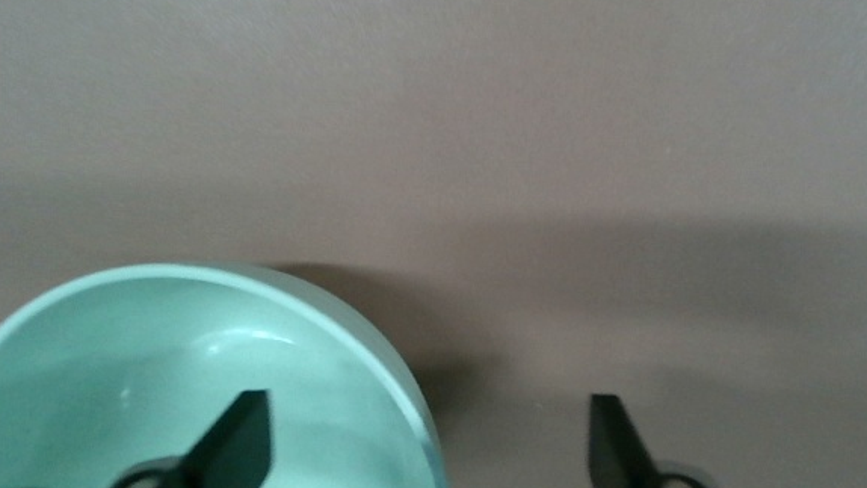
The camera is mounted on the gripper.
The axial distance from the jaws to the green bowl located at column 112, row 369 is 1.8 cm.
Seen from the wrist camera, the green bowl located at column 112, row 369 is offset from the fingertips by 10.1 cm to the left.
